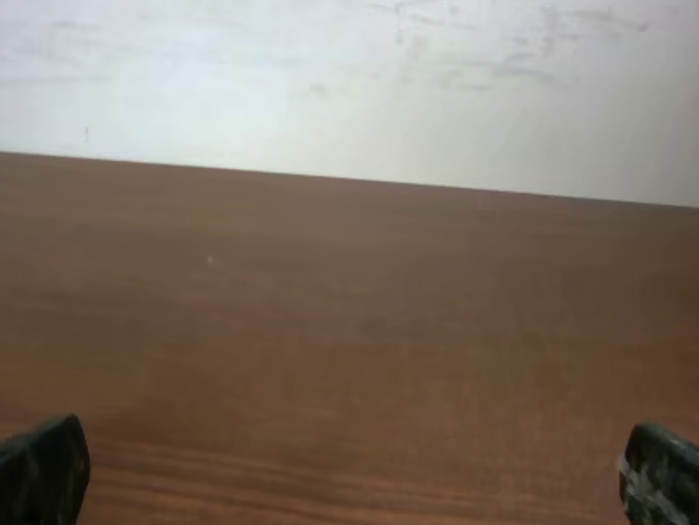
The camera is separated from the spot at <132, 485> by 27.9 cm.
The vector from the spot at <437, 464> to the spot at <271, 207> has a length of 33.0 cm.
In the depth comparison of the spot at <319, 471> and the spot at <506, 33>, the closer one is the spot at <319, 471>.
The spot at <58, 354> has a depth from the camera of 35.8 cm.
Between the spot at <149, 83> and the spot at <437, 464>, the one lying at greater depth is the spot at <149, 83>.
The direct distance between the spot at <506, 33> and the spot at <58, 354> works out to 47.9 cm.
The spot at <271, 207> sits 55.5 cm from the camera.
